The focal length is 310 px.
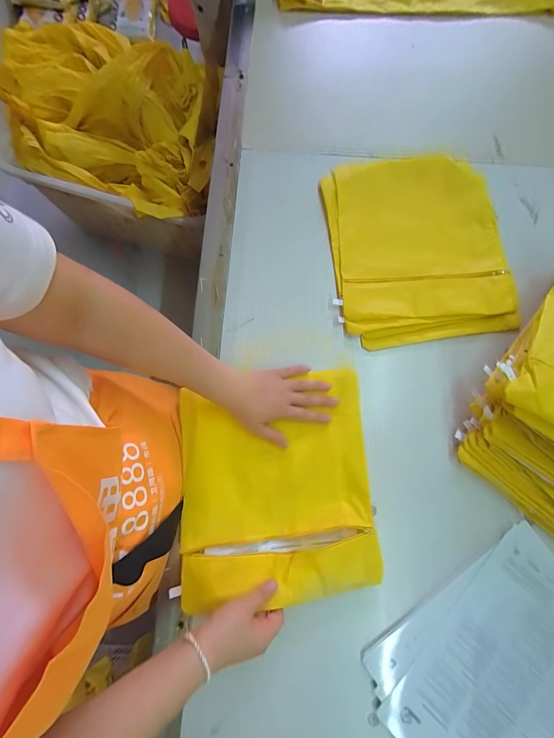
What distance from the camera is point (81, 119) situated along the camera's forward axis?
1.05 metres

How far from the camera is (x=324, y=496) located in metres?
0.43

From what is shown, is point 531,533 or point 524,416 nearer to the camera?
point 524,416

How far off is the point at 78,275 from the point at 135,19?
2103 millimetres

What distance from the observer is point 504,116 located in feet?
2.57

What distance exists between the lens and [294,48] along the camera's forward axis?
0.70 meters

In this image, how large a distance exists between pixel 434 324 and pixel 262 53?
0.73 metres

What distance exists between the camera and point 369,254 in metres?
0.52

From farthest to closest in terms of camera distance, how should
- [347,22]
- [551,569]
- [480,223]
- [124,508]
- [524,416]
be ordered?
[347,22]
[480,223]
[551,569]
[524,416]
[124,508]

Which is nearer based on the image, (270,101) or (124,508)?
(124,508)

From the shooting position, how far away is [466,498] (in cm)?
44.5

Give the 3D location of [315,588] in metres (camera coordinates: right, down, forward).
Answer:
(0.049, 0.284, 0.404)

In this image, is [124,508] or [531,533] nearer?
[124,508]

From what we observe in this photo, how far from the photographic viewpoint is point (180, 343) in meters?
0.38

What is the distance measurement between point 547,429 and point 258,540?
38.6 centimetres

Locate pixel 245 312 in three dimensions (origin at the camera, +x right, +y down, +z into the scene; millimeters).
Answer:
(-51, -91, 507)

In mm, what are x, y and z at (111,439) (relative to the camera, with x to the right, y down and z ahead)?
(-135, 57, 256)

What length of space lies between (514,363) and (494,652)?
370 mm

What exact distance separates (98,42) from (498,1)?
1.14 meters

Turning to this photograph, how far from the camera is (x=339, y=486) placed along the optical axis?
433 mm

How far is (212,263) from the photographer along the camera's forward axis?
52.0 cm

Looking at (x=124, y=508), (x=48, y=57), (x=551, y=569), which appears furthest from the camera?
(x=48, y=57)

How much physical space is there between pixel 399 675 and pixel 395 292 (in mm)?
521
